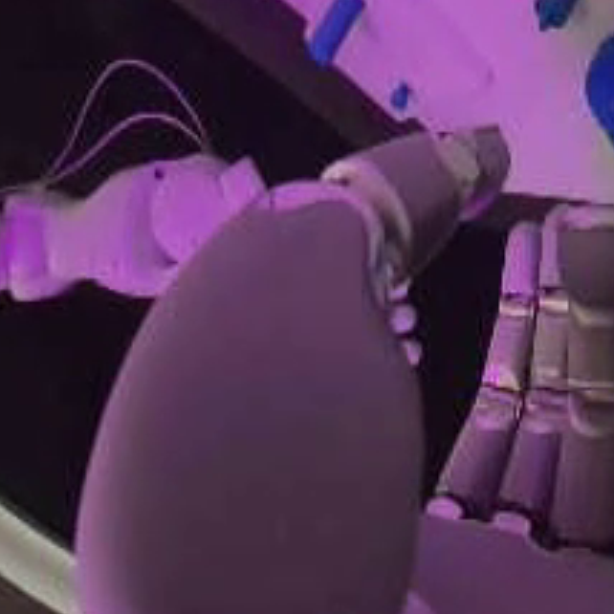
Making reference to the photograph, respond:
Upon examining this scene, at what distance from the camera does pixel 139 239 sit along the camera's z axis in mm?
366

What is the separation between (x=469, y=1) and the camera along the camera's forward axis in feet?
0.469

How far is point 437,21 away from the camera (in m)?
0.167

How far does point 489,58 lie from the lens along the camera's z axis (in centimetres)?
16.8

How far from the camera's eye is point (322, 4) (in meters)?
0.239

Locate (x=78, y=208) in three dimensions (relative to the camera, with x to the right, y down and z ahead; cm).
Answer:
(-26.6, -8.6, 41.6)

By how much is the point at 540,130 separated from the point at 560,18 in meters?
0.109

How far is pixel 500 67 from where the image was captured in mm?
168

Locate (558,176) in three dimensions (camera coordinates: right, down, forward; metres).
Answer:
(0.169, -0.073, 0.222)

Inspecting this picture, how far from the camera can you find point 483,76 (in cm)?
17.9

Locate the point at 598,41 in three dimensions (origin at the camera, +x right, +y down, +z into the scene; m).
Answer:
(0.105, -0.083, 0.105)

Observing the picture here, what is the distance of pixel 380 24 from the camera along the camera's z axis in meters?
0.208

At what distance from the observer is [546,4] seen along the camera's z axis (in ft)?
0.318
